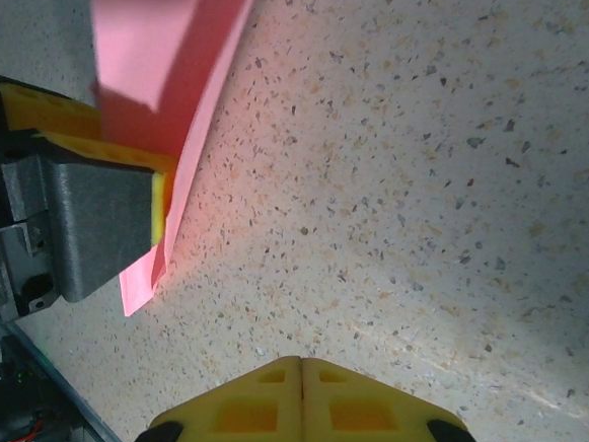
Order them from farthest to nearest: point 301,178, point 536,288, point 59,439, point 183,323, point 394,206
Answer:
point 59,439 > point 183,323 > point 301,178 > point 394,206 > point 536,288

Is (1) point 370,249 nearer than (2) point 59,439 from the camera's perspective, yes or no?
Yes

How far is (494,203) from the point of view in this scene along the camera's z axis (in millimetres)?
113

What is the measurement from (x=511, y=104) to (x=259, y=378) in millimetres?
97

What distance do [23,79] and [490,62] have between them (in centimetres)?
40.3

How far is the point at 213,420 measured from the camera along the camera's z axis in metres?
0.065

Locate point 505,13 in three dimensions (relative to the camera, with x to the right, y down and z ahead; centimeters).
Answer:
(5.8, -5.7, 10.9)

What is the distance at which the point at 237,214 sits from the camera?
0.185 metres

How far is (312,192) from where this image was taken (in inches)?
6.14

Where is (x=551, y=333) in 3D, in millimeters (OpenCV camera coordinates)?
(70, 30, 105)

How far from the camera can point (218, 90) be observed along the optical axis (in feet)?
0.608

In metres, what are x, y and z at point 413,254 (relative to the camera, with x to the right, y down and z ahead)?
(0.039, 0.011, 0.130)

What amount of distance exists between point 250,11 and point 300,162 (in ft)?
0.232

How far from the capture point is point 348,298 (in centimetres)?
14.8

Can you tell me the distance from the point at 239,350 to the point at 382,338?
0.080 meters

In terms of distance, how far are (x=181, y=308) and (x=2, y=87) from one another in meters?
0.131

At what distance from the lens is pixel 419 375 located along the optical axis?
0.431ft

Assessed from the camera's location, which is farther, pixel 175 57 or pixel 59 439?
pixel 59 439

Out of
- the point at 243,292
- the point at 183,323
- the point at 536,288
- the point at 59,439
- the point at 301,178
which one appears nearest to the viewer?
the point at 536,288

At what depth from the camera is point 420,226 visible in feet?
0.420

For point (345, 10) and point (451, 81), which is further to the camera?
point (345, 10)

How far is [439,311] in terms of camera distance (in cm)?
12.5

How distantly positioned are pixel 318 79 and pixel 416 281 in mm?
82
